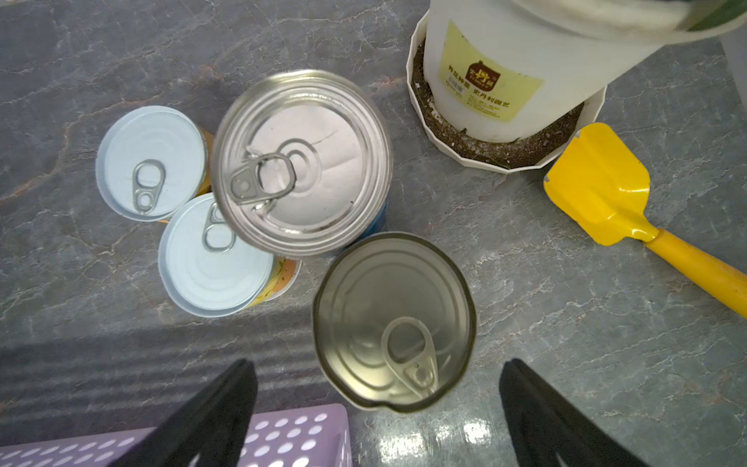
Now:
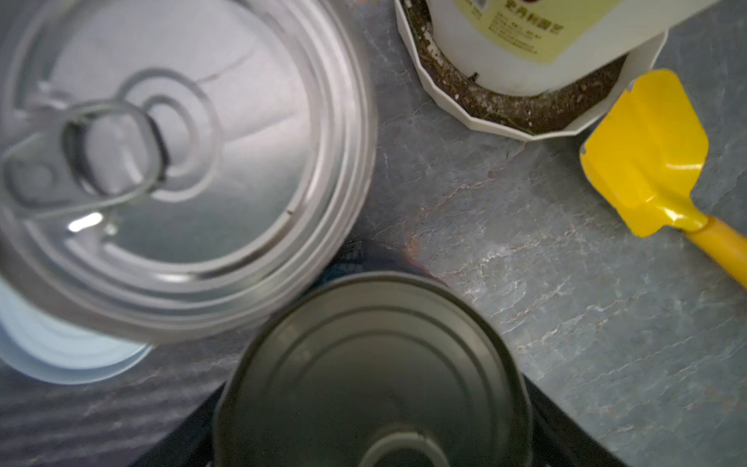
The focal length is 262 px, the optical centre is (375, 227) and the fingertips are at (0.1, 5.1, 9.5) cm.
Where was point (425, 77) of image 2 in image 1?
[429, 132]
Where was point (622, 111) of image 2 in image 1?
[574, 151]
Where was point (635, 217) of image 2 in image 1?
[597, 230]
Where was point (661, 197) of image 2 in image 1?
[620, 215]
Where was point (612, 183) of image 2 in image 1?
[574, 203]
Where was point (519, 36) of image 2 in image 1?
[486, 108]
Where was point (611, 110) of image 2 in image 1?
[565, 151]
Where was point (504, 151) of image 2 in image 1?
[491, 181]
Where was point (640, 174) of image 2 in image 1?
[599, 197]
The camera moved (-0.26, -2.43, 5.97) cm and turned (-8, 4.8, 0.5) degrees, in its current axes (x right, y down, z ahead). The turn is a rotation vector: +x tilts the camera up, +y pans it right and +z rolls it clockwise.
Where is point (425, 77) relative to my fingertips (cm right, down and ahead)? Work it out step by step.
In image 1: (429, 132)
Lens distortion: small
With the camera's turn undone = (429, 132) rotated by (8, -4.8, -0.5) degrees = (408, 89)
Disparity in x = 408 - 425 = -17 px
Pixels from centre = 408 - 375 = 33 px
Depth = (focal length × move right - pixels from centre × move ahead) / disparity = (262 × (-0.26) - 33 × 5.97) / (-17) = (-68.12 - 197.01) / (-17) = -265.13 / (-17) = 15.6 cm
Right of the camera ≈ 3.0 cm
Down from the camera ≈ -8.3 cm
From the fingertips = (right, down, depth) - fingertips = (3.0, -8.3, 15.6) - (0.1, 5.1, 9.5) = (2.9, -13.4, 6.1) cm
Would closing now pinch that exact spot? no
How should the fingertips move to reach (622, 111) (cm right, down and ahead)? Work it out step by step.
In image 1: (574, 151)
Lens distortion: small
With the camera's turn undone = (574, 151) rotated by (8, -4.8, -0.5) degrees = (549, 114)
Disparity in x = 549 - 622 = -73 px
Pixels from centre = 549 - 375 = 174 px
Depth = (focal length × move right - pixels from centre × move ahead) / disparity = (262 × (-0.26) - 174 × 5.97) / (-73) = (-68.12 - 1038.78) / (-73) = -1106.9 / (-73) = 15.2 cm
Right of the camera ≈ 14.4 cm
Down from the camera ≈ -6.3 cm
From the fingertips = (right, down, depth) - fingertips = (14.4, -6.3, 15.2) - (0.1, 5.1, 9.5) = (14.3, -11.4, 5.7) cm
Would closing now pinch that exact spot? no
